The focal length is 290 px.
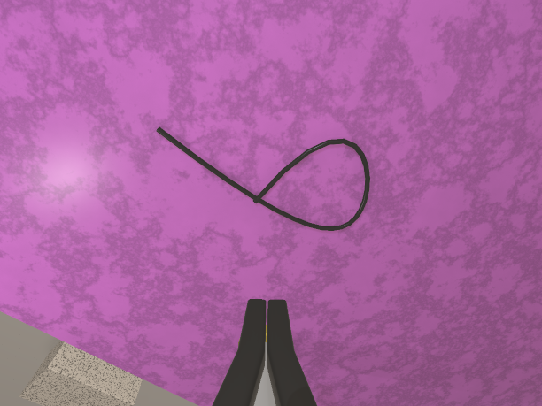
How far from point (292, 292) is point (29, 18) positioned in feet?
1.55

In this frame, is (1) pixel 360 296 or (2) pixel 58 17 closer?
(2) pixel 58 17

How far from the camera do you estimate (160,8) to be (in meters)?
0.30

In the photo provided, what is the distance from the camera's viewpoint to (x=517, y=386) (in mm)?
639

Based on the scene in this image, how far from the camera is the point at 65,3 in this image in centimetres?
29.5

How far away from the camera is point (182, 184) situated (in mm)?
385

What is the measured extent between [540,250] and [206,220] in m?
0.54

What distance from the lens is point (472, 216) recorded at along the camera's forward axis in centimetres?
44.1

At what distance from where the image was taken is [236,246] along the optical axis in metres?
0.43

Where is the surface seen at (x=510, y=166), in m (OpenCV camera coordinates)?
(0.337, -0.051, 0.410)

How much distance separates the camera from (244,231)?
0.42 meters

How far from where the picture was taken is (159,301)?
0.47 metres

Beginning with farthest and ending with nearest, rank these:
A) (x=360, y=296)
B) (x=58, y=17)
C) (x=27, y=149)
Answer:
1. (x=360, y=296)
2. (x=27, y=149)
3. (x=58, y=17)

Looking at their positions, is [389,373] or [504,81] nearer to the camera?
[504,81]

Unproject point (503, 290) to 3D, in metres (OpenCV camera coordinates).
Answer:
(0.407, 0.154, 0.512)

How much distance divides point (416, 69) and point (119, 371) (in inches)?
69.26

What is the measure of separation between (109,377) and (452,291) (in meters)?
1.57

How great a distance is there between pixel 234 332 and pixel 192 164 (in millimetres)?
305

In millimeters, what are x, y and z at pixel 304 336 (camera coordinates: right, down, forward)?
(59, 240, 523)

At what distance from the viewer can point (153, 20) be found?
0.31 metres

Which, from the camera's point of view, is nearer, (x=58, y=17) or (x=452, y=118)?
(x=58, y=17)

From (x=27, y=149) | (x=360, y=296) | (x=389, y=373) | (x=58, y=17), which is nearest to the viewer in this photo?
(x=58, y=17)

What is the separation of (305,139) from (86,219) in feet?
1.03
